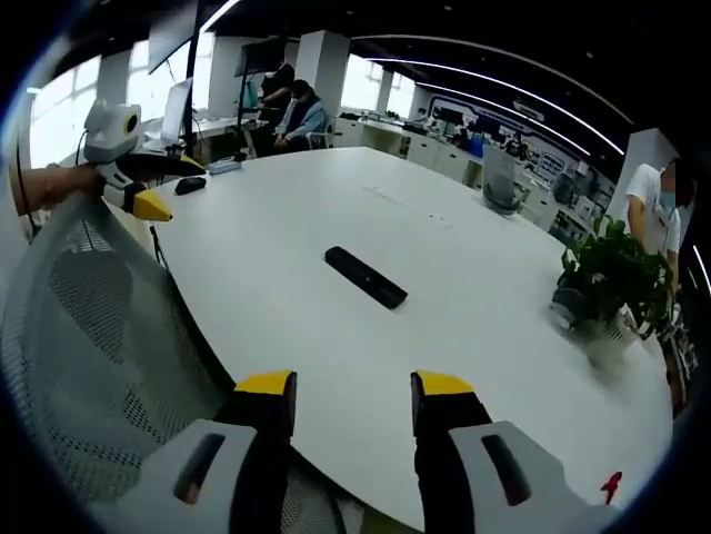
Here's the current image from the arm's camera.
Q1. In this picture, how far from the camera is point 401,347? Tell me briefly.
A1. Point 401,347 has a depth from the camera of 28.5 cm.

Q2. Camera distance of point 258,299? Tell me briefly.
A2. Along the camera's viewing axis, point 258,299 is 30.5 cm out.

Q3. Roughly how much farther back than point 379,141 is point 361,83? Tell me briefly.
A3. With point 379,141 set to zero depth, point 361,83 sits at 112.3 cm.

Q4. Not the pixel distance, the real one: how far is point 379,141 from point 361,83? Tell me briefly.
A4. Point 379,141 and point 361,83 are 264.4 cm apart.

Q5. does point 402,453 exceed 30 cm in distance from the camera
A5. no

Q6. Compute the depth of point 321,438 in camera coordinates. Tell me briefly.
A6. From the viewpoint of this photo, point 321,438 is 18.3 cm away.

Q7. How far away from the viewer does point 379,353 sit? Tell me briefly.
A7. Point 379,353 lies at roughly 27.4 cm from the camera.

